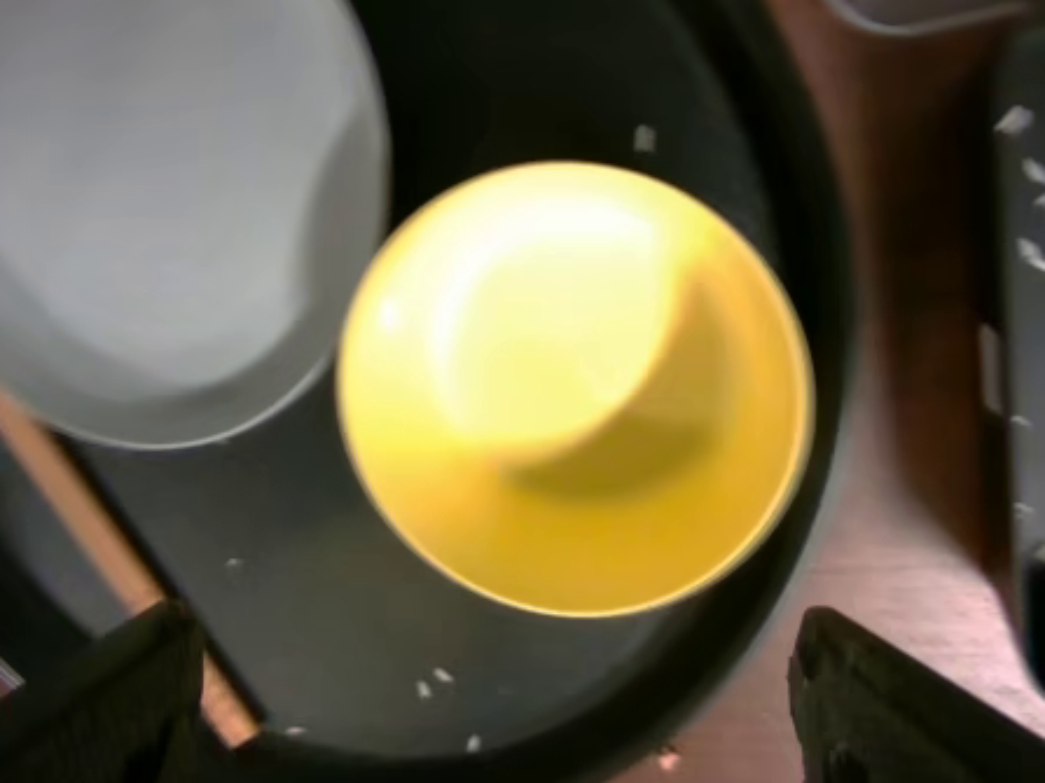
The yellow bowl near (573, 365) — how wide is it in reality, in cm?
Approximately 12.1 centimetres.

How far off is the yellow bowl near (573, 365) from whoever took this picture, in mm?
Roughly 236 millimetres.

